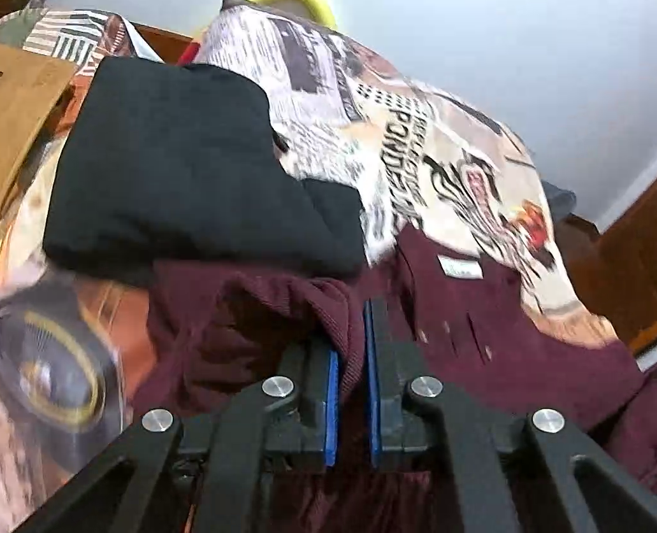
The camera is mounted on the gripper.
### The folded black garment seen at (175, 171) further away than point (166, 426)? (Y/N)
Y

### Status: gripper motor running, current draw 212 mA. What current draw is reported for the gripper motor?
212 mA

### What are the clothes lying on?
A colourful printed fabric, like a bedspread

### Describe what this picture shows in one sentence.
A black two-jaw gripper is over a crumpled maroon shirt, with a folded black garment beside it on a printed cloth.

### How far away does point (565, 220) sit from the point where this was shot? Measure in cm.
199.3

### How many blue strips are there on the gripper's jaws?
Two

